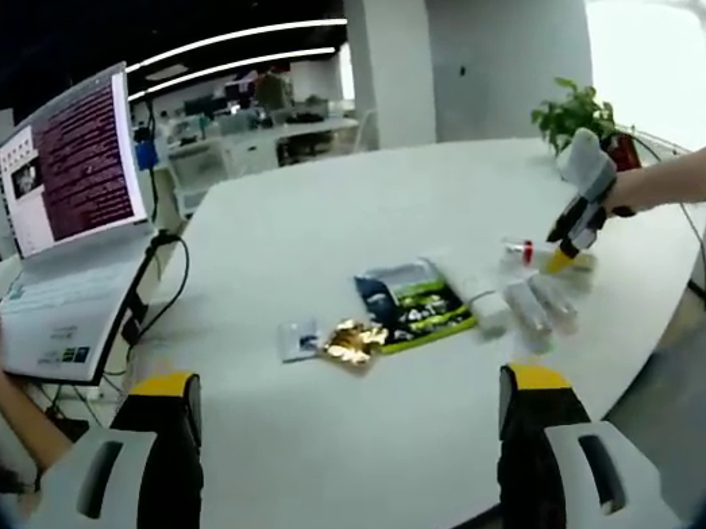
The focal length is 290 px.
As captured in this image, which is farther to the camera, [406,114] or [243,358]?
[406,114]

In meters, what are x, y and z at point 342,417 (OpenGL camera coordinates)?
(-0.010, -0.147, -0.246)

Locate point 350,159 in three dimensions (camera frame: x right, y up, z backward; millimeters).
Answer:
(-10, 408, -1068)

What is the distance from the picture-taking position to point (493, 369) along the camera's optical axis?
0.27 meters

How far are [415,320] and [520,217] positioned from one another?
1.251ft

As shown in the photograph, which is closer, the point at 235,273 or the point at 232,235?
the point at 235,273

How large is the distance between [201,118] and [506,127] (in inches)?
208.78

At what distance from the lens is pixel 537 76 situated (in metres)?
1.88

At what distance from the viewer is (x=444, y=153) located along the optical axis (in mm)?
1049

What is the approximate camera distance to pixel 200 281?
0.46 meters

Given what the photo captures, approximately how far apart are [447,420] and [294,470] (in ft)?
0.47

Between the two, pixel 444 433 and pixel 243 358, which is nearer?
pixel 444 433

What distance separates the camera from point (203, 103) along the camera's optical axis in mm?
4372

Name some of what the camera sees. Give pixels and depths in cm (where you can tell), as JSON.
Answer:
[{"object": "open laptop", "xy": [61, 215]}, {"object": "potted plant", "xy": [574, 120], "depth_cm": 68.0}, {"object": "gold wrapper", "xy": [351, 347], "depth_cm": 31.3}, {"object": "small packet", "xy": [300, 343], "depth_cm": 32.9}]

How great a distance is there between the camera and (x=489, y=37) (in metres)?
2.15

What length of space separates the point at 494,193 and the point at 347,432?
2.143 feet

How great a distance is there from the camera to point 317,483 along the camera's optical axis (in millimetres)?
189

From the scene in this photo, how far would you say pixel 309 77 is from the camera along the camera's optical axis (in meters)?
5.05
